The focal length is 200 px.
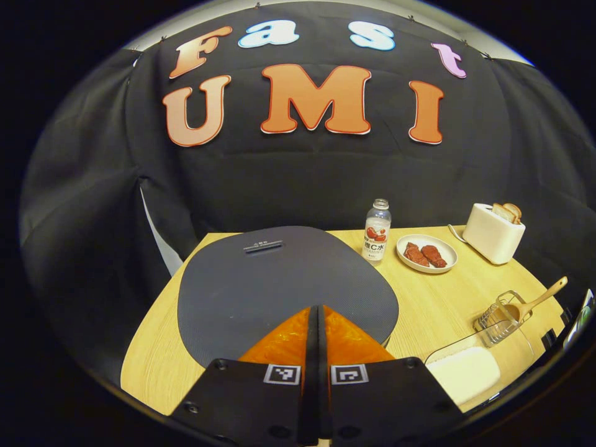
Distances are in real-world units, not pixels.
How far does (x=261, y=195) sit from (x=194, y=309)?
58.9 cm

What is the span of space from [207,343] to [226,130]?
68.7 cm

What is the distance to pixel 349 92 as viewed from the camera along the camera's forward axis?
1.636 ft

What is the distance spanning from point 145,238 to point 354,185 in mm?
976

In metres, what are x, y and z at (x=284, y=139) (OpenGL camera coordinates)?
(-0.050, 0.313, -0.599)

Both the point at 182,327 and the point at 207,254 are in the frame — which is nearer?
the point at 182,327

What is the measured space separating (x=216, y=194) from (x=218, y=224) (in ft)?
0.511

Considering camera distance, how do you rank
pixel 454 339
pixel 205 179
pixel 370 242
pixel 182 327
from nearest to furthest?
pixel 182 327 → pixel 454 339 → pixel 370 242 → pixel 205 179

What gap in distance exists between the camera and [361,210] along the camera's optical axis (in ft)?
2.340

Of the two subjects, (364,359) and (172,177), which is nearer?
(364,359)

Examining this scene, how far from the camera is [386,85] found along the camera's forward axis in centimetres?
47.2

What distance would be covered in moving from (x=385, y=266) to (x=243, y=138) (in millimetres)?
641

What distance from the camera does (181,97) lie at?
20.20 inches

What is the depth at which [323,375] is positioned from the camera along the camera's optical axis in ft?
0.207

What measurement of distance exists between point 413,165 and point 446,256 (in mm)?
387

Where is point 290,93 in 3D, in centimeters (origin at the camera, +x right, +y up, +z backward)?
(-3.5, 47.5, -51.2)

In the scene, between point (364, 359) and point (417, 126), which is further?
point (417, 126)

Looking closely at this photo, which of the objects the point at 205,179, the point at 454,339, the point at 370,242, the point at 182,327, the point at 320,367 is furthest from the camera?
the point at 205,179

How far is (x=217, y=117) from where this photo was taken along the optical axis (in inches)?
22.14

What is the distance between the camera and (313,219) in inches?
29.33

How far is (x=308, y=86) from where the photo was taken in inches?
19.53

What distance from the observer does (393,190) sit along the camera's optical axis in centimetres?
66.7

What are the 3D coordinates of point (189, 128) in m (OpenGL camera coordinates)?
(-0.414, 0.403, -0.585)
